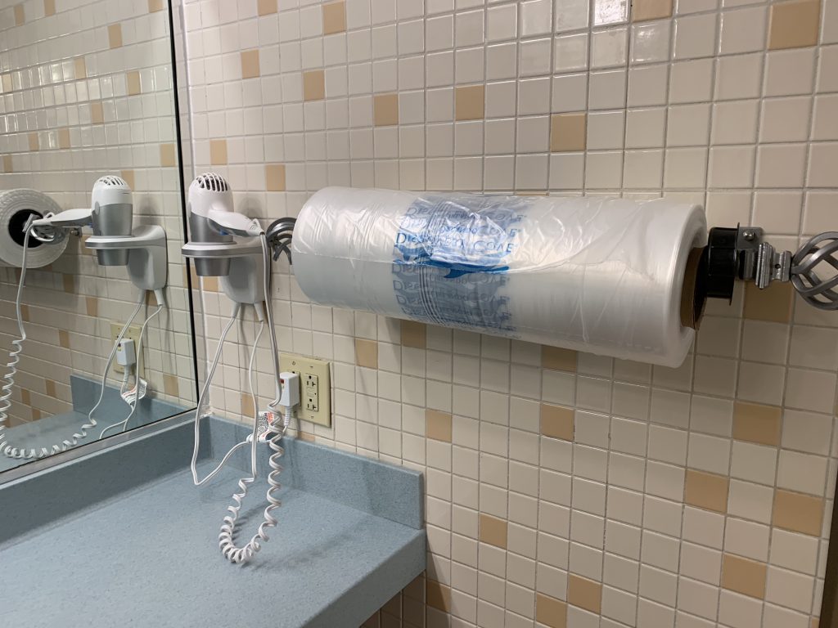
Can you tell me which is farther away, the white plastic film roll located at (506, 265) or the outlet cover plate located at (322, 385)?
The outlet cover plate
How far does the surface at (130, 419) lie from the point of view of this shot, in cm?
151.6cm
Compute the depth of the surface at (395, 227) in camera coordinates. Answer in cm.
110.9cm
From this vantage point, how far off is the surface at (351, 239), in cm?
113.9cm
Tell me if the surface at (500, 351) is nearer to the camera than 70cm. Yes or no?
No
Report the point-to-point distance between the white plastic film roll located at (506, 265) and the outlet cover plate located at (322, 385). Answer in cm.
50.0cm
